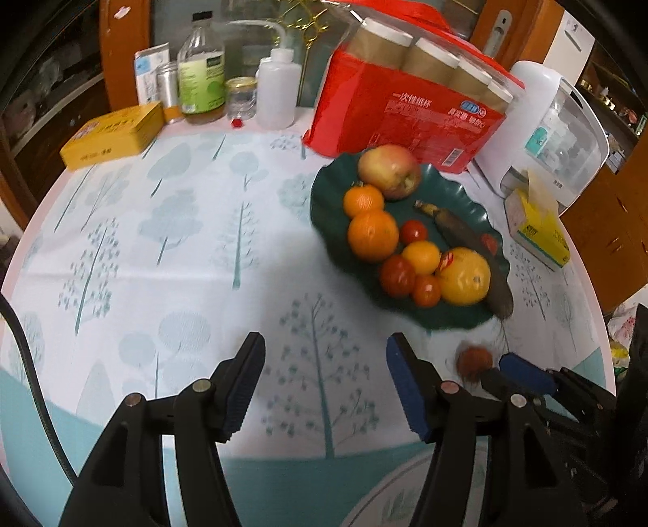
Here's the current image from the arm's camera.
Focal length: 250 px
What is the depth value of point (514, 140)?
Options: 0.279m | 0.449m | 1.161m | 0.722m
0.279m

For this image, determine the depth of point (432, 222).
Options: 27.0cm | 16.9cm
27.0cm

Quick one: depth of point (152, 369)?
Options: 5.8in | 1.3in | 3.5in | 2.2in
5.8in

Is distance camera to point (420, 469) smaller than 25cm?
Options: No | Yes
Yes

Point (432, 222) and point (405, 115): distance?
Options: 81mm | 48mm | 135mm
135mm

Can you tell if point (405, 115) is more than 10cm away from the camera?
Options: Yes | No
Yes

